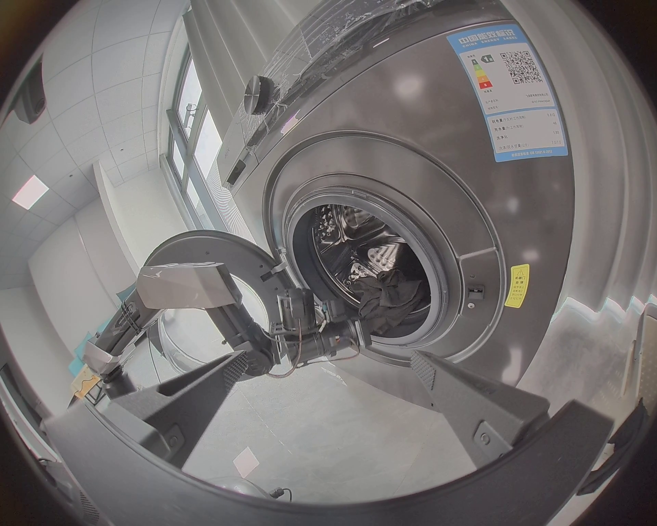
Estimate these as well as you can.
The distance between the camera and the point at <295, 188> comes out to 26.9 cm.
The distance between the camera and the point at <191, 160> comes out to 190.1 cm.
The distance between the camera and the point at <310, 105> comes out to 16.0 cm.
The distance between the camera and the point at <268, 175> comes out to 28.0 cm.
